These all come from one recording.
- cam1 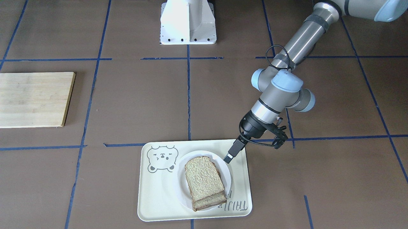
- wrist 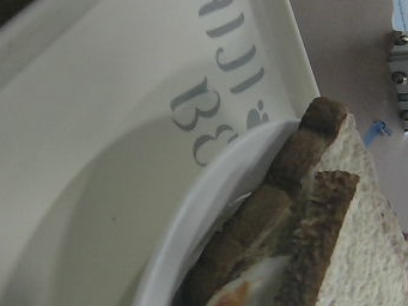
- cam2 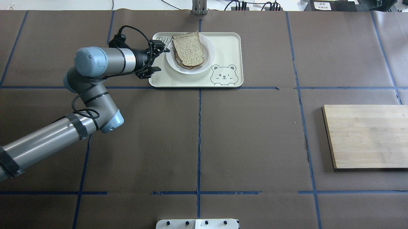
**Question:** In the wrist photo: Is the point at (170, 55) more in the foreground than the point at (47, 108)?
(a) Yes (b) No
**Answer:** b

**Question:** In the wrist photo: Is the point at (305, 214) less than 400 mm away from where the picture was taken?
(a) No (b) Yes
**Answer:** b

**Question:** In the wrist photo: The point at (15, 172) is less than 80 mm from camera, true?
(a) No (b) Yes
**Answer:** a

